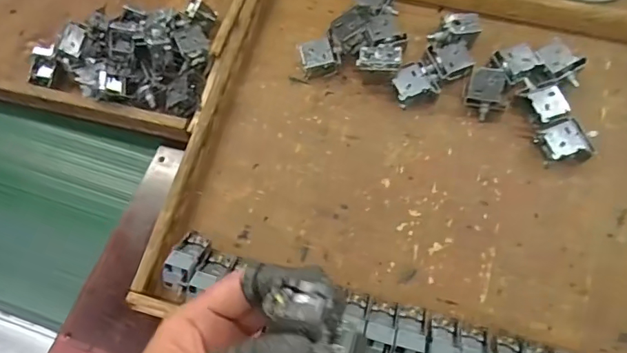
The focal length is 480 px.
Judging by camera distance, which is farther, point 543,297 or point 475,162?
point 475,162

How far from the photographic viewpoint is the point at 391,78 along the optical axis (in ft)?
1.572

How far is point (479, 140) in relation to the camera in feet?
1.537

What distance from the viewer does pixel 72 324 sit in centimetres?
45.0

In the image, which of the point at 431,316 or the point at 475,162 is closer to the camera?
the point at 431,316

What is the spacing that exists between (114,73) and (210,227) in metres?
0.209

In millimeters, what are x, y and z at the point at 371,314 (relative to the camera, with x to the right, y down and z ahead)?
(48, 114, 398)

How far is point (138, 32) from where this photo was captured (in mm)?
511

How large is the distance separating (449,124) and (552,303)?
187 mm

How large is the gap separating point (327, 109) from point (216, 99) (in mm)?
111

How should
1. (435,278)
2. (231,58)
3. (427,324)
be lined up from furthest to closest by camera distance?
(231,58) → (435,278) → (427,324)

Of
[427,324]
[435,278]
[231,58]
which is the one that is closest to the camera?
[427,324]

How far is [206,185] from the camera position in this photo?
1.540 ft

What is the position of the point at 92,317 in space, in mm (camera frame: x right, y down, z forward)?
(-210, 134, 457)

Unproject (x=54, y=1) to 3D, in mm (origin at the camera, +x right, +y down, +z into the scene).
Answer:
(-319, -216, 593)

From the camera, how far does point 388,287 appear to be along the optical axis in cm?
43.3

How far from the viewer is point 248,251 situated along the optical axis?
1.470 feet

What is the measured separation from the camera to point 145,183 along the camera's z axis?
50.5 centimetres

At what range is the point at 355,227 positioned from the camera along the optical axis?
44.9 centimetres

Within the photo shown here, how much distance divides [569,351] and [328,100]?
1.029 ft

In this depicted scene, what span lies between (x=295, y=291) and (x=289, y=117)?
0.267 metres

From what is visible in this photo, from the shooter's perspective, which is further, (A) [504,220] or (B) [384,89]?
(B) [384,89]

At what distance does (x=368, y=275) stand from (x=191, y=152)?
200 millimetres
